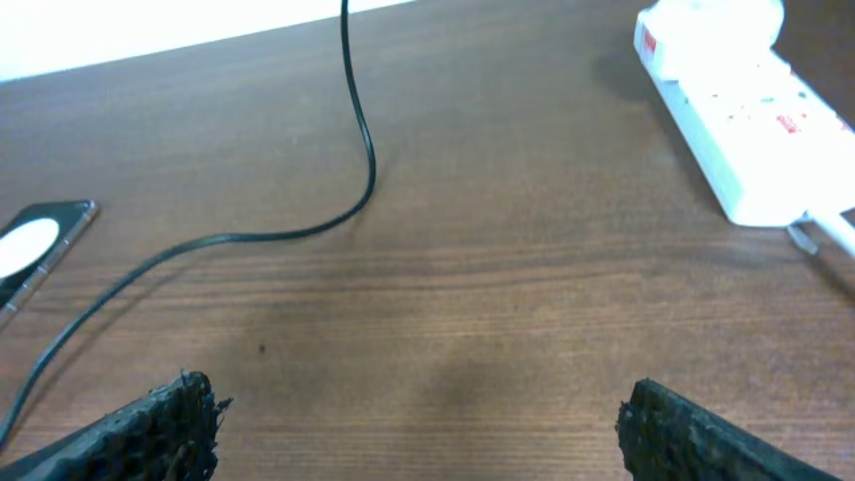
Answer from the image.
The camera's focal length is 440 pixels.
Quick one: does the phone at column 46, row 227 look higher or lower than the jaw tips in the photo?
higher

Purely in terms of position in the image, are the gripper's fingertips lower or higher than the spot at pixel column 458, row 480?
higher

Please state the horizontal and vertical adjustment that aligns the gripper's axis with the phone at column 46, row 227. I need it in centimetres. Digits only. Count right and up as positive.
(-28.9, -5.7)

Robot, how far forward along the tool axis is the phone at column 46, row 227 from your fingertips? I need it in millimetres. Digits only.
227

